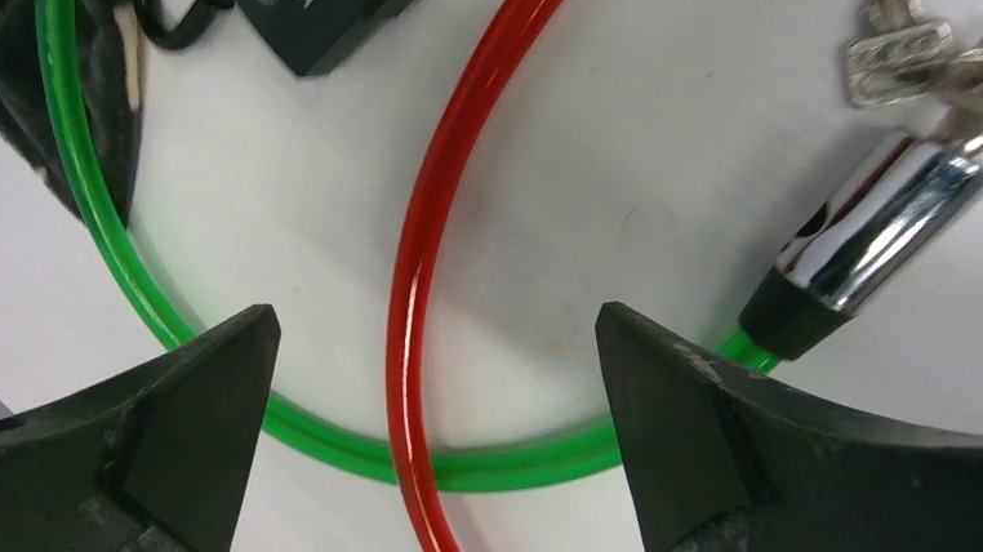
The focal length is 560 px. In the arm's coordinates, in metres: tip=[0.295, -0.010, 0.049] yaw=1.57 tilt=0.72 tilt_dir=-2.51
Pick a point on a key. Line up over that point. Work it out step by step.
Key: pixel (908, 43)
Spot straight below the gripper: (492, 268)
Gap right in the image ~ 0.096 m
Gap up in the image ~ 0.068 m
Image right, in the arm's axes = (cos(yaw), sin(yaw)) = (cos(1.57), sin(1.57)) = (0.001, 1.000)
Image up, in the arm's axes = (-sin(yaw), cos(yaw)) = (-1.000, 0.001)
Move = gap right * image right + gap up * image up = 0.096 * (0.001, 1.000) + 0.068 * (-1.000, 0.001) = (-0.068, 0.096) m
New position = tip + move = (0.295, -0.010) + (-0.068, 0.096) = (0.227, 0.086) m
Length of the move = sqrt((-0.068)**2 + 0.096**2) = 0.118 m
Lined up to begin with (within 0.02 m)? 0.118 >= 0.02, so no
